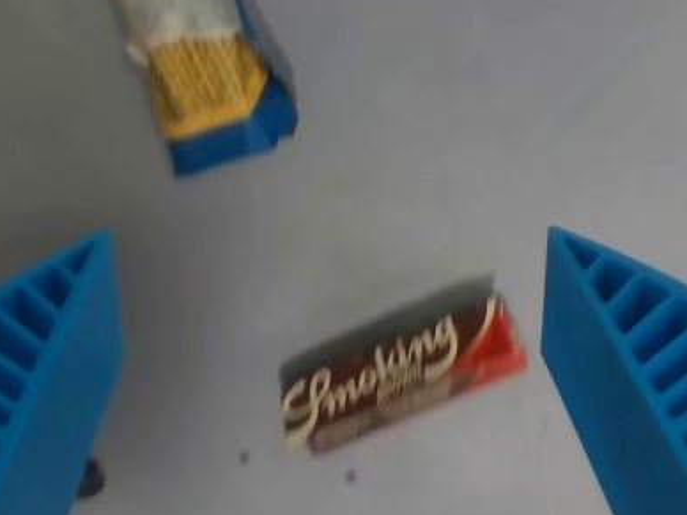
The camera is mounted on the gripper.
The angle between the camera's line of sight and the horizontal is 68 degrees.
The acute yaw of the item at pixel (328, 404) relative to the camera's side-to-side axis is 25 degrees.
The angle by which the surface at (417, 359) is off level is 66 degrees.
